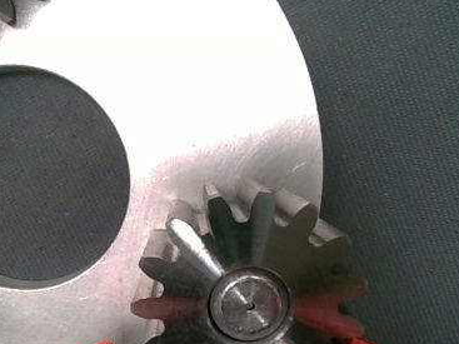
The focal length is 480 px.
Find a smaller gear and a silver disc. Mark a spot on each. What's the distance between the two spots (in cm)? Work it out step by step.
Smaller gear: at (249, 289), depth ≈ 8.7 cm
Silver disc: at (166, 26), depth ≈ 10.5 cm
Offset in the image plane ≈ 5.7 cm
Depth offset = 10.5 - 8.7 = 1.8 cm
Distance = sqrt(offset in the image plane^2 + depth offset^2) = sqrt(5.7^2 + 1.8^2) = 6.0 cm
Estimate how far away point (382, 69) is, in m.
0.12
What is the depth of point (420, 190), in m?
0.12
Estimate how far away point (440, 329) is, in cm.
12.8
